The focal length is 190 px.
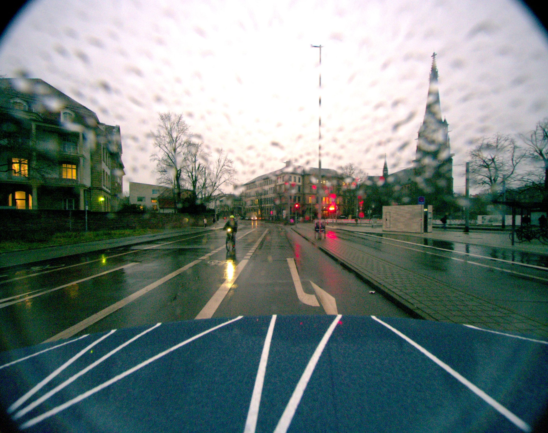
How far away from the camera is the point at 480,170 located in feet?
137

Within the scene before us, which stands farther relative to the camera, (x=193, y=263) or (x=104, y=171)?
(x=104, y=171)

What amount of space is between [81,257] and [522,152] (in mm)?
72815

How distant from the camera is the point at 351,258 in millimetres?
7075

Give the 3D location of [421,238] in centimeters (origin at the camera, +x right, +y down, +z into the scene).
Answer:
(1149, 156, 1512)

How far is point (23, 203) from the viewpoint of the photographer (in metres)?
29.6

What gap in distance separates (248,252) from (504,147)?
65378mm

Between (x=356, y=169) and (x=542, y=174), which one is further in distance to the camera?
(x=356, y=169)

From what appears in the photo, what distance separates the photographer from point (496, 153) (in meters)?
42.1

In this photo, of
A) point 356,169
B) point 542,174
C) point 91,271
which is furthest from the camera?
point 356,169

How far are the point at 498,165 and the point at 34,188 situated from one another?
274ft

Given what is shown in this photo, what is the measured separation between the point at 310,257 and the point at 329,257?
84cm

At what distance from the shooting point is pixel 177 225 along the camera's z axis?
1183 inches

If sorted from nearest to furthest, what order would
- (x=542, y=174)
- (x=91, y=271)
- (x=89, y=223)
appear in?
1. (x=91, y=271)
2. (x=89, y=223)
3. (x=542, y=174)

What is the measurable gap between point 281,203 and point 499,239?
59.4 meters

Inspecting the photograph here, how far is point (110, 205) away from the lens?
1573 inches

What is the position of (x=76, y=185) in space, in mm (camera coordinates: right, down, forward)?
(-28482, -4812, 27656)

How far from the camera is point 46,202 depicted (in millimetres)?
28055

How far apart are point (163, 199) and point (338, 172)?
2378 inches

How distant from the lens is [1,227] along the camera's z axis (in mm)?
17898

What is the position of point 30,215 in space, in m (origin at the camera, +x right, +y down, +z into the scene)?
(-24.00, -0.36, 18.90)

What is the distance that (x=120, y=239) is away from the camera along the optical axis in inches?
573

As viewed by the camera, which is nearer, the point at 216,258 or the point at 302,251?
the point at 216,258
